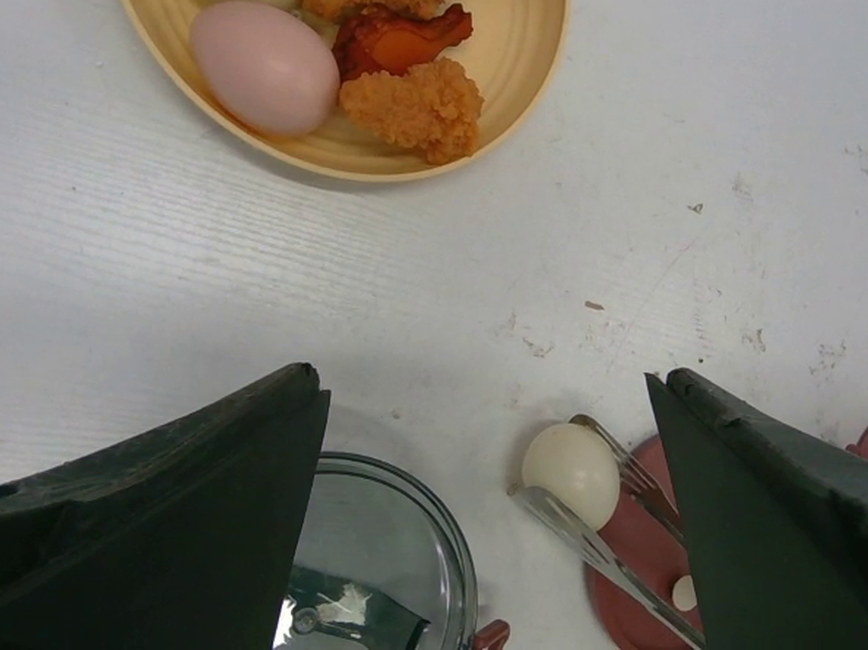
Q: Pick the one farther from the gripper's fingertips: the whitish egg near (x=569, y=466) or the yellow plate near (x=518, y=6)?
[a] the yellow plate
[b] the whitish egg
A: a
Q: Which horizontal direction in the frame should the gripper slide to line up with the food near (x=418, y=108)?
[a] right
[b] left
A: b
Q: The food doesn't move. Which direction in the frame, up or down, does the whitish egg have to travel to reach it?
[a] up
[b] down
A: a
